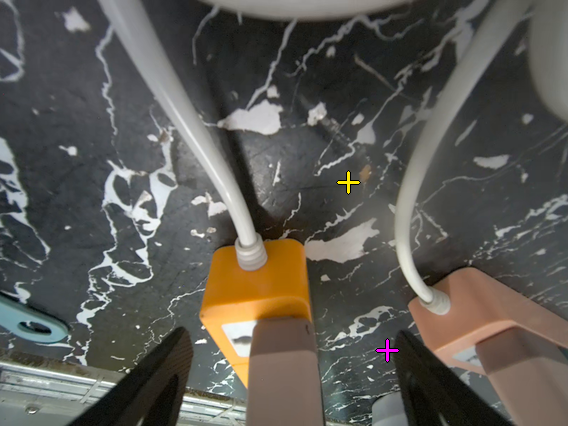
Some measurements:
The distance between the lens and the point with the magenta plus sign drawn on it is 202 millimeters.
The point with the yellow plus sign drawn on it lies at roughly 102 millimeters from the camera.
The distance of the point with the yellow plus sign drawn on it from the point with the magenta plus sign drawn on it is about 170 millimeters.
